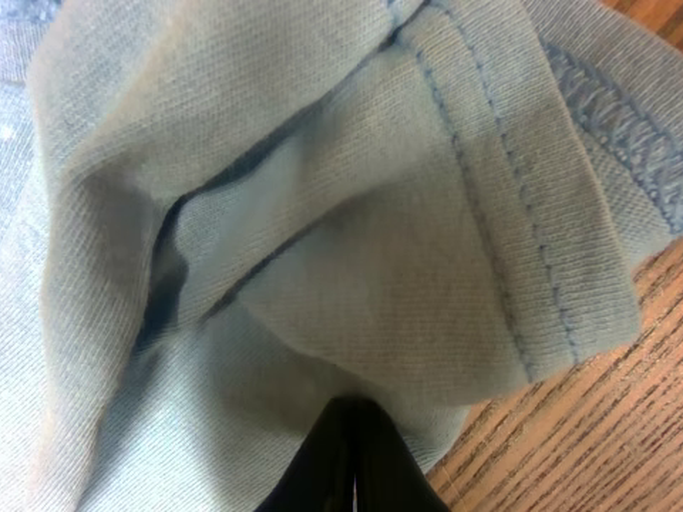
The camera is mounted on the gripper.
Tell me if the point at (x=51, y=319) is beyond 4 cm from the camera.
Yes
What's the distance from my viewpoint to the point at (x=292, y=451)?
Close to 9.5 cm.
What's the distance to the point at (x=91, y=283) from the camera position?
About 6.9 cm from the camera.
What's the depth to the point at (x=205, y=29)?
Looks like 6.0 cm.
